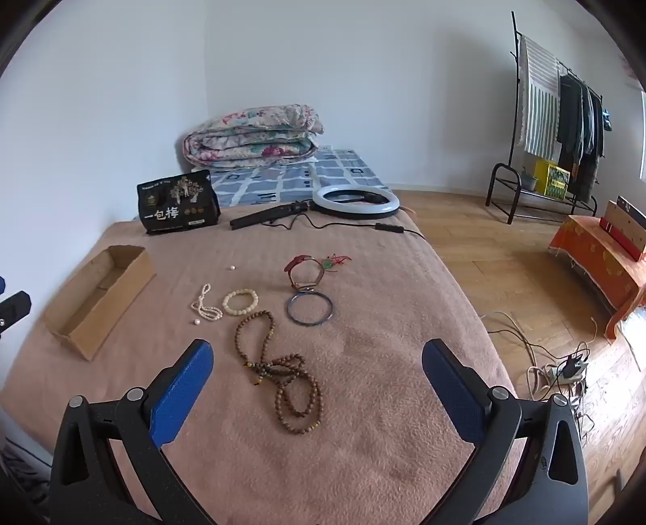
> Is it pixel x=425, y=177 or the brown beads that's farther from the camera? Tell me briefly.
Farther: pixel x=425, y=177
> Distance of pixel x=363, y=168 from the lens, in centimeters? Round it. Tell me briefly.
Around 113 centimetres.
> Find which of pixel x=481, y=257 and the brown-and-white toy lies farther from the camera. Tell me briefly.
I can't spot any brown-and-white toy.
